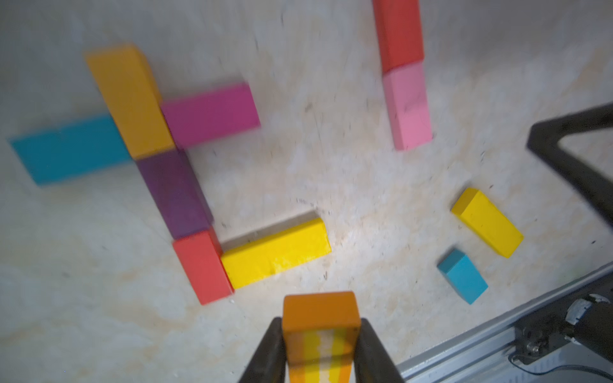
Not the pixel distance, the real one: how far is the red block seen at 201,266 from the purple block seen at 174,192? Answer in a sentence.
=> I'd say 5.8cm.
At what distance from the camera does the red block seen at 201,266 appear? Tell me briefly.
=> 17.1cm.
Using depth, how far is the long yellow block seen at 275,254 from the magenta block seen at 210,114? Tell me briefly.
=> approx 11.1cm
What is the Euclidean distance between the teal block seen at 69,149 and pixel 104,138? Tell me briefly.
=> Close to 2.1cm.
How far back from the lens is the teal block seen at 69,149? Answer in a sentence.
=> The teal block seen at 69,149 sits about 13.6cm away.
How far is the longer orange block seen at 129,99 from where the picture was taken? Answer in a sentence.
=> The depth is 13.6cm.
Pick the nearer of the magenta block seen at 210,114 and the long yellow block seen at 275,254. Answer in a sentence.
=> The nearer one is the magenta block.
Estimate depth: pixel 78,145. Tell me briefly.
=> Looks like 13.7cm.
